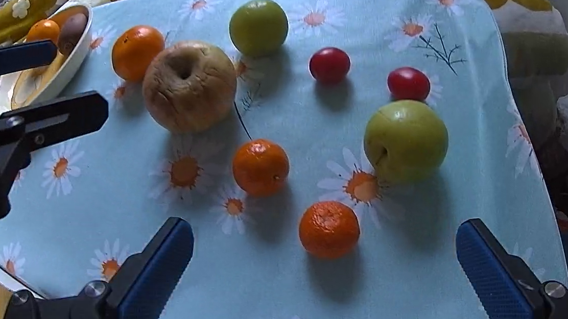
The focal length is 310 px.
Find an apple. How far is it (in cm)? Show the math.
Pixel: (404, 136)
Opposite edges: (369, 160), (442, 121)
Size in the image = √((442 - 369)² + (160 - 121)²) = 83 px
Physical size ≈ 5.3 cm
Depth = focal length · physical size / size in the image = 310 · 5.3 / 83 = 19.8 cm
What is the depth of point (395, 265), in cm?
18.4
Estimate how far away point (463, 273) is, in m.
0.18
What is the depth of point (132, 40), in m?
0.25
